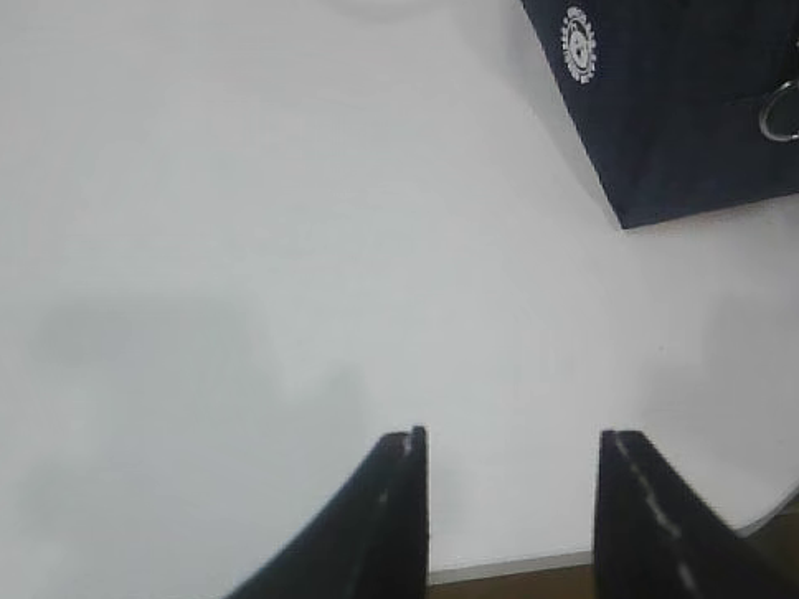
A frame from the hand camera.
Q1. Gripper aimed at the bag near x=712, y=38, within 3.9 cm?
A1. no

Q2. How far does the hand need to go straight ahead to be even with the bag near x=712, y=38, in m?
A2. 0.207 m

